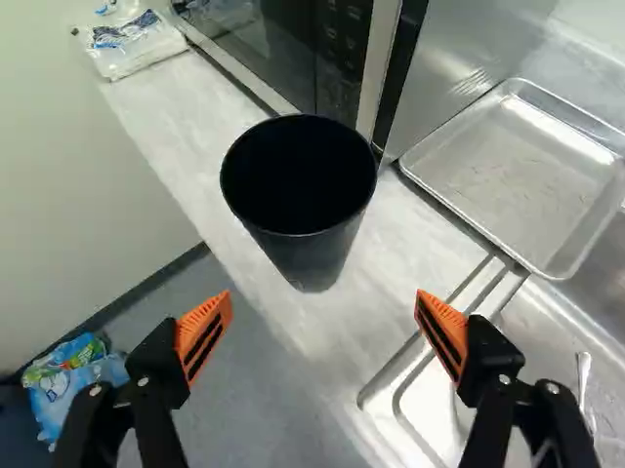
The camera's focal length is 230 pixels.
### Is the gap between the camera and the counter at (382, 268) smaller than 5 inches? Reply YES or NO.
NO.

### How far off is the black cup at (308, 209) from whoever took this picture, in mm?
Approx. 223 millimeters.

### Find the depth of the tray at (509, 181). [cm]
Approx. 32.8 centimeters.

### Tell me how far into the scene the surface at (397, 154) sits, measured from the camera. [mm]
Approx. 307 millimeters.

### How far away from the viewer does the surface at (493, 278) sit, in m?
Approx. 0.276 meters.

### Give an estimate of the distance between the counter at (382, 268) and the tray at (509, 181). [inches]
Approx. 9.1 inches.

